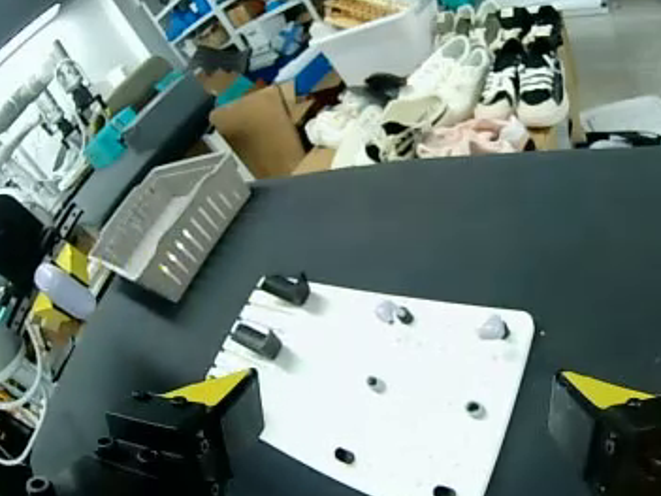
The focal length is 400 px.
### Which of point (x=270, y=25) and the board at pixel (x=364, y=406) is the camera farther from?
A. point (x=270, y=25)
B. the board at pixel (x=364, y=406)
A.

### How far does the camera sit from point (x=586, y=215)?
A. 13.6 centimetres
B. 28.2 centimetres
B.

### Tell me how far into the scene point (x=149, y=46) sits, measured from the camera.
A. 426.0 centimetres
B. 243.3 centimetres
A.

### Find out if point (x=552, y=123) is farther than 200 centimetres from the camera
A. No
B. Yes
A.

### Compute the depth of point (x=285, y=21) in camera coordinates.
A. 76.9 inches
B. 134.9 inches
B.

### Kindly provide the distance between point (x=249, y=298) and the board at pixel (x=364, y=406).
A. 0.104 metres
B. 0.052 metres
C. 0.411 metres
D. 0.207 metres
D.

